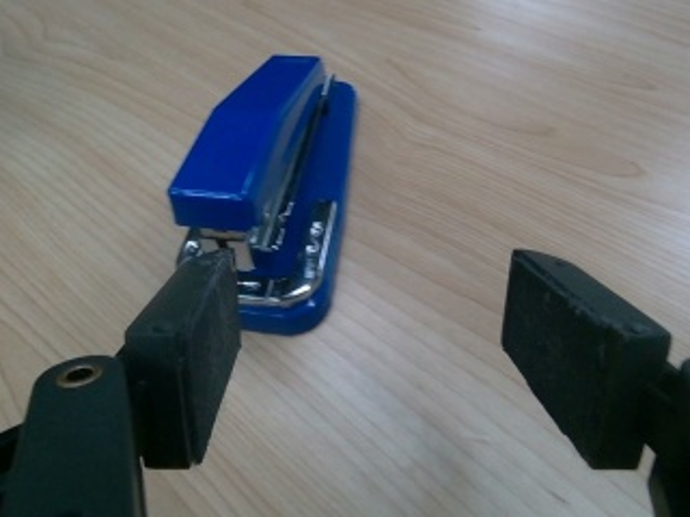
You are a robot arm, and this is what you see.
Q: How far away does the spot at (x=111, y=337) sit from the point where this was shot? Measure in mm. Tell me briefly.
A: 168 mm from the camera.
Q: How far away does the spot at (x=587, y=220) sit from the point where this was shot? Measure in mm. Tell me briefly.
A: 190 mm from the camera.
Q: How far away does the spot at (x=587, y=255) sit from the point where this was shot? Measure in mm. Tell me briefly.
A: 181 mm from the camera.
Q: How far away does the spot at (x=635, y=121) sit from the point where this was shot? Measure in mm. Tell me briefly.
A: 224 mm from the camera.
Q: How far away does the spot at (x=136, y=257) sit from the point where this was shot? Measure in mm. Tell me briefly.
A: 188 mm from the camera.
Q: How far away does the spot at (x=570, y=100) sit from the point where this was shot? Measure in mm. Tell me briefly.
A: 235 mm from the camera.
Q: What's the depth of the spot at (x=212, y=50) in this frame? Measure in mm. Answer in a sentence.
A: The depth is 275 mm.
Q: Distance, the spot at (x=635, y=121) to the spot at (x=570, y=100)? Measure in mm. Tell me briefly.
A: About 31 mm apart.
